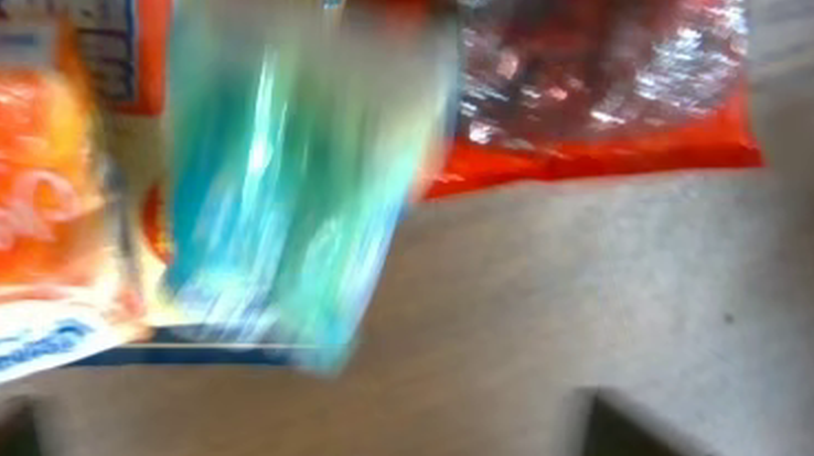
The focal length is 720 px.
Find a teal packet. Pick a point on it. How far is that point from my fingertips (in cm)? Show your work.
Where the fingertips would meet: pixel (309, 431), depth ~ 9.5 cm
Teal packet: pixel (307, 95), depth ~ 13.9 cm
Forward = object depth - fingertip depth = 13.9 - 9.5 = 4.4 cm
Right of the fingertips ~ -0.1 cm
Down from the fingertips ~ -5.0 cm
Total distance = sqrt(forward**2 + right**2 + down**2) = sqrt(4.4**2 + (-0.1)**2 + (-5.0)**2) = 6.7 cm
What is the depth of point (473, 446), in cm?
26.5
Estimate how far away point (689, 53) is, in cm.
15.9
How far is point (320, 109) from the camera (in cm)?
13.8
